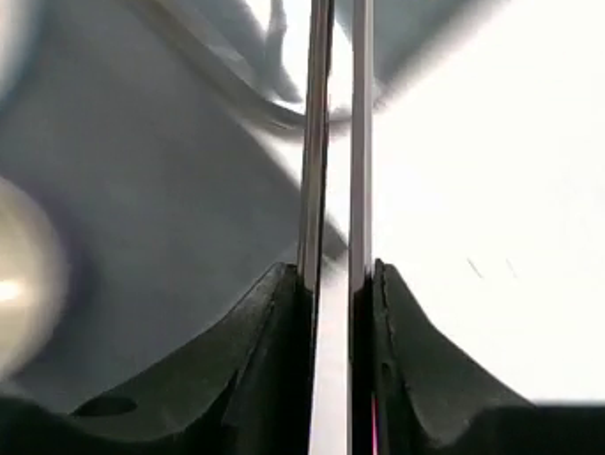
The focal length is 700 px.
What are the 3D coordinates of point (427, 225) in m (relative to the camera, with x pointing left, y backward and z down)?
(-0.067, -0.368, -0.001)

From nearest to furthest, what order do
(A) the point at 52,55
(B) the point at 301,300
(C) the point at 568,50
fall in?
(B) the point at 301,300, (A) the point at 52,55, (C) the point at 568,50

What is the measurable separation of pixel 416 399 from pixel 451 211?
0.300m

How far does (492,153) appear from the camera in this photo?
36.9 centimetres

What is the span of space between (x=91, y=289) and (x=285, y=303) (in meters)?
0.242

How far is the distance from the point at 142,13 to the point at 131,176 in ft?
0.257

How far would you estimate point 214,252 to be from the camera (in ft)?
1.139

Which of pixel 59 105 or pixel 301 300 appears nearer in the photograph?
pixel 301 300

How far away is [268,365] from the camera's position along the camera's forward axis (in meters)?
0.103

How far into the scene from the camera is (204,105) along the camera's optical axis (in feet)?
1.118

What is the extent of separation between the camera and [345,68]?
352 mm

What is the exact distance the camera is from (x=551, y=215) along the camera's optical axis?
0.374 meters

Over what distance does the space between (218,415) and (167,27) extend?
0.296 meters

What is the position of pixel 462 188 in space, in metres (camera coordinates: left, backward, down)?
(-0.087, -0.368, -0.021)

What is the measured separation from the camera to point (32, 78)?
33.6 centimetres

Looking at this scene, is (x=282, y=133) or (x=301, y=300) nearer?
(x=301, y=300)

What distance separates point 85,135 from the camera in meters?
0.340

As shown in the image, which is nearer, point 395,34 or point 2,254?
point 2,254

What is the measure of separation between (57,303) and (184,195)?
0.261ft

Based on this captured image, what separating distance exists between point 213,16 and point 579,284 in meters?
0.244

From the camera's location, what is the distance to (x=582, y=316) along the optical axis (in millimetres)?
381

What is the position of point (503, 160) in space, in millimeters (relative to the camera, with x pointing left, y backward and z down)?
(-110, -369, -37)

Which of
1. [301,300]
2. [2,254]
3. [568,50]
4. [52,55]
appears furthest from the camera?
[568,50]
